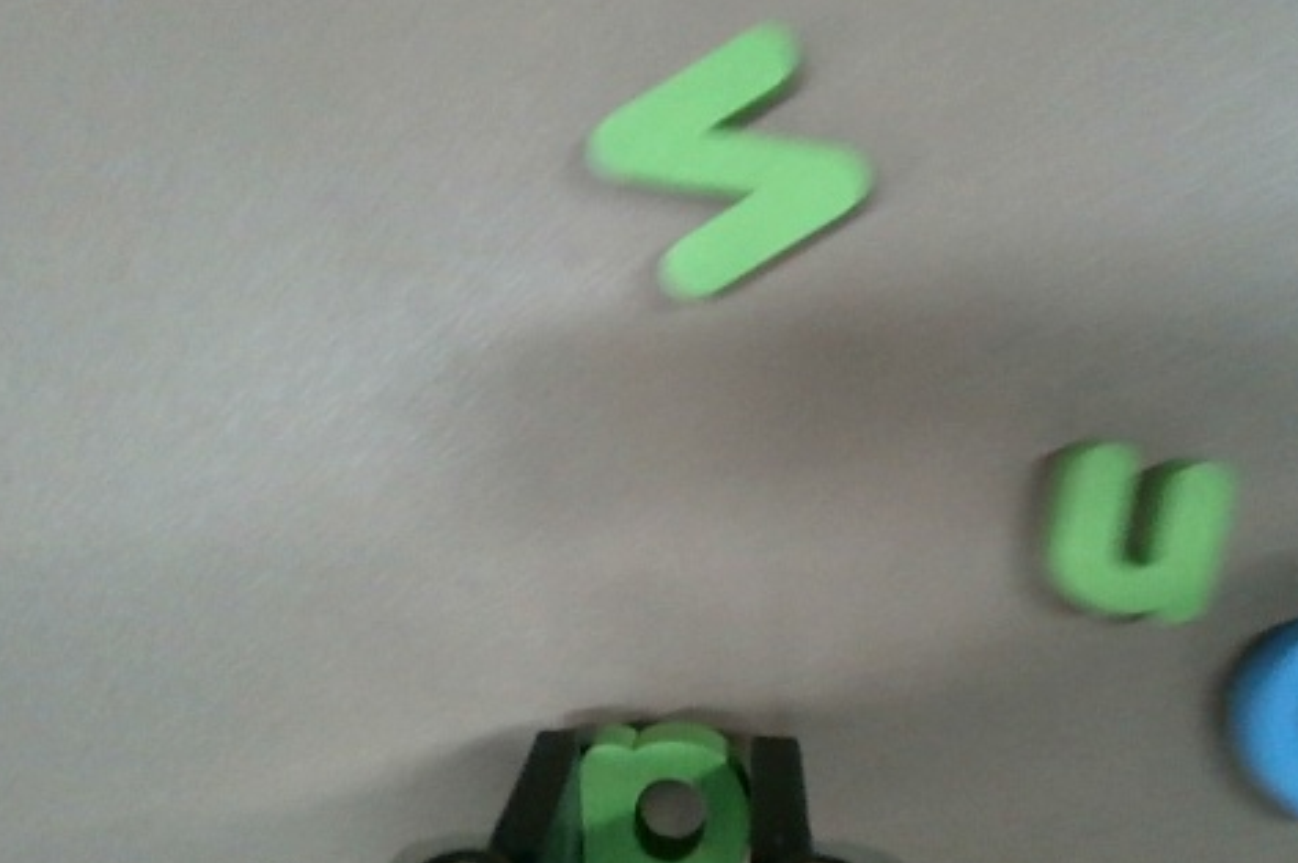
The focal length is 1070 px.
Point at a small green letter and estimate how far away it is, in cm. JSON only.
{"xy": [1137, 534], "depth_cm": 16.1}
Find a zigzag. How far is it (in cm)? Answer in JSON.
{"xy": [787, 185], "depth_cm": 15.3}
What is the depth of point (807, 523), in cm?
16.3
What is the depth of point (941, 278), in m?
0.160
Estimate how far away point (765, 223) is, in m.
0.154
